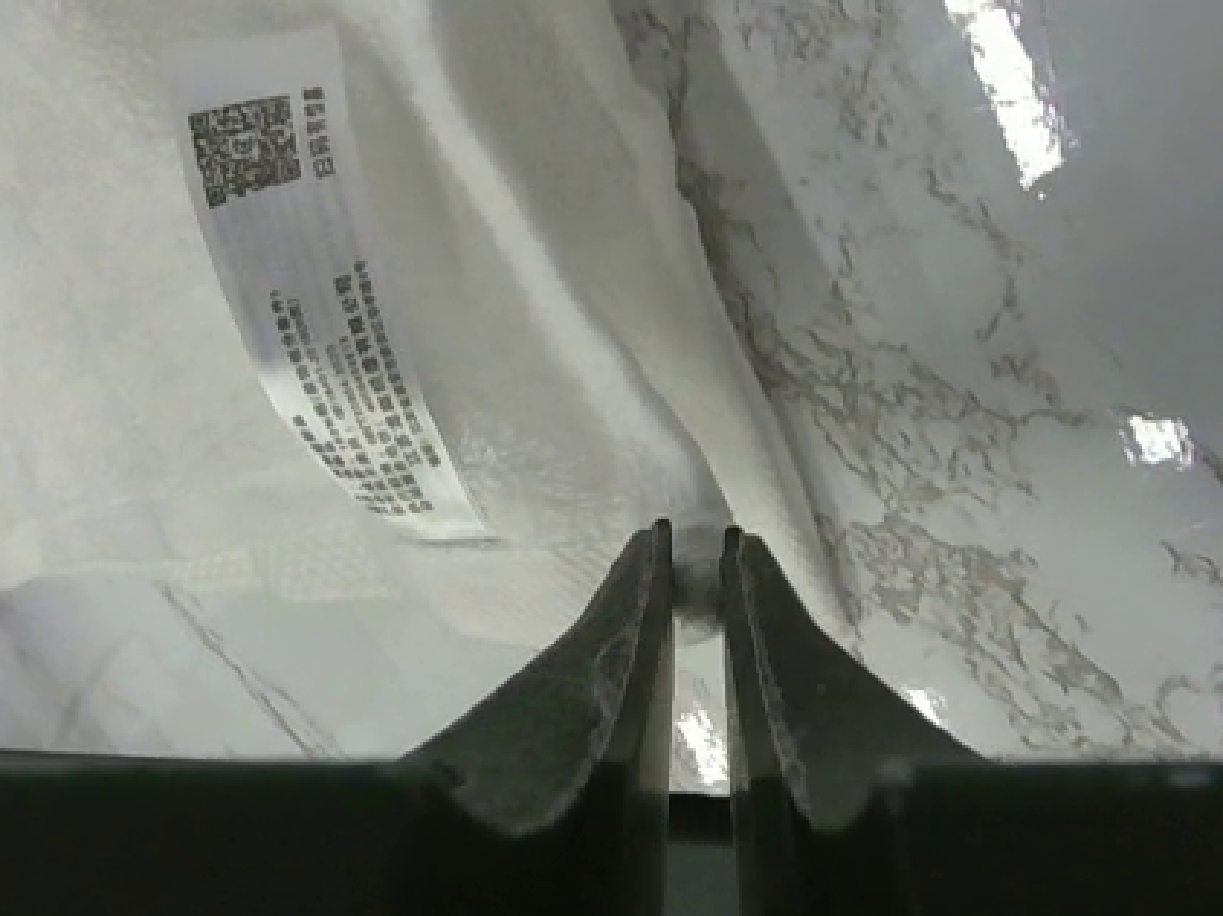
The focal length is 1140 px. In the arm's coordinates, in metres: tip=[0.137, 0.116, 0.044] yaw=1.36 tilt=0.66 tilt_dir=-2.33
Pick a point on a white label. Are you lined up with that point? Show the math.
White label: pixel (268, 140)
Where the gripper would land if lowered straight down: (696, 555)
Error right in the image: about -0.066 m
Error up in the image: about 0.045 m
Image right, in the arm's axes = (cos(yaw), sin(yaw)) = (cos(1.36), sin(1.36)) = (0.209, 0.978)
Image up, in the arm's axes = (-sin(yaw), cos(yaw)) = (-0.978, 0.209)
Move = error right * image right + error up * image up = -0.066 * (0.209, 0.978) + 0.045 * (-0.978, 0.209) = (-0.058, -0.055) m
Goal = tip + move = (0.137, 0.116) + (-0.058, -0.055) = (0.079, 0.061) m
Distance to move = sqrt((-0.058)^2 + (-0.055)^2) = 0.080 m
Lined up (within 0.02 m)? 0.080 >= 0.02, so no
